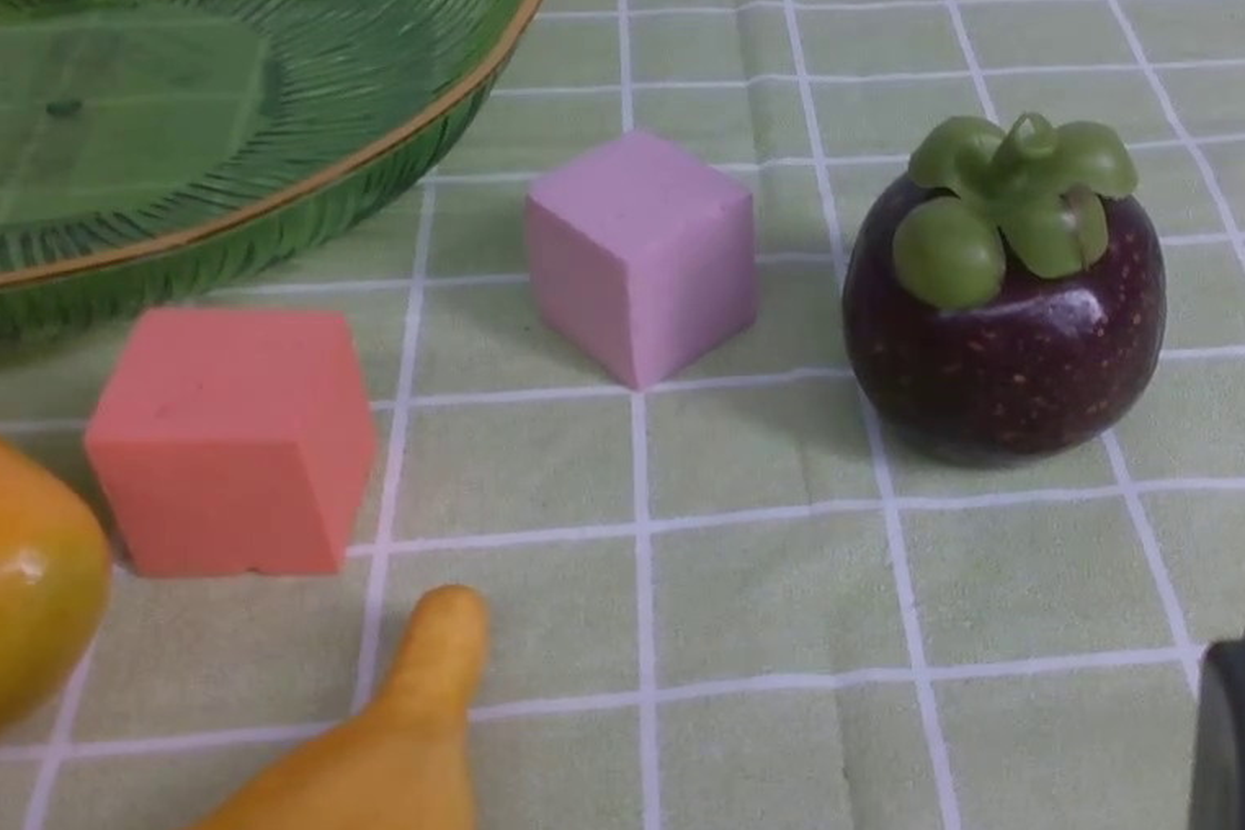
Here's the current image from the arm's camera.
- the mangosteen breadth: 60 mm
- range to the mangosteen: 264 mm
